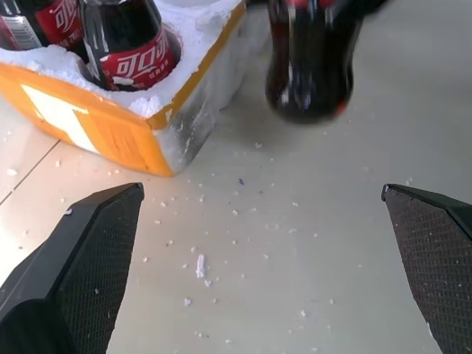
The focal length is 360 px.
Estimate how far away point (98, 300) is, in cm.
7.1
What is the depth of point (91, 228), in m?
0.07
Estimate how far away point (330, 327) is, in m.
0.23
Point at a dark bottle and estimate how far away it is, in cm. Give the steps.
Position in the image: (133, 52)
Edge pixels: (82, 24), (158, 13)
Size in the image = √((158 − 82)² + (24 − 13)²) = 77 px
Real size ≈ 4.3 cm
Distance from the camera = focal length × real size ÷ size in the image = 360 × 4.3 ÷ 77 = 20.1 cm
